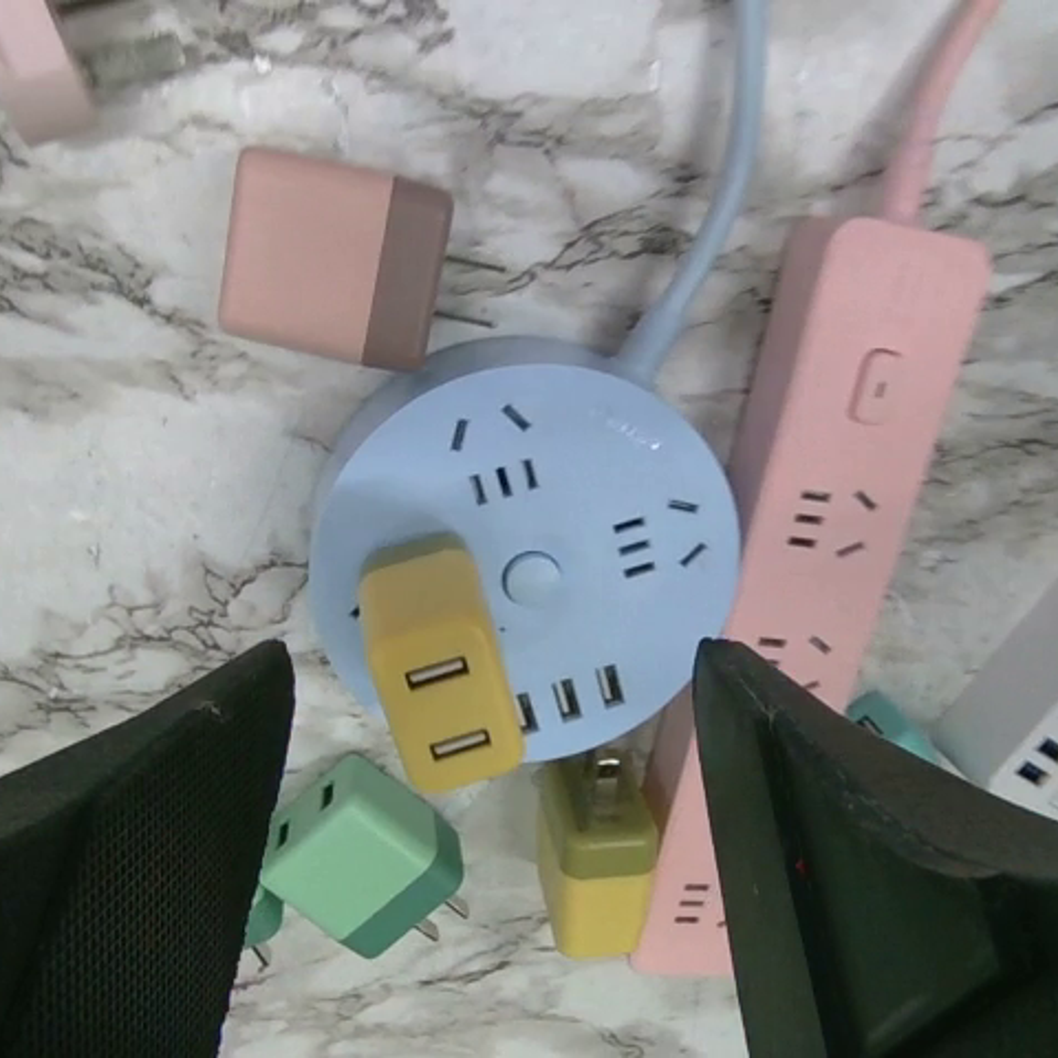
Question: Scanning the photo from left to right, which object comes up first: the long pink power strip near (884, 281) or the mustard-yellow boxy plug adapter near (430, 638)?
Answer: the mustard-yellow boxy plug adapter

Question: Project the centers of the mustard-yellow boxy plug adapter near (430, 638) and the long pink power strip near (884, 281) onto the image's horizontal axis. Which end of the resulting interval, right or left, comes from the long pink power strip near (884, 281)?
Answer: right

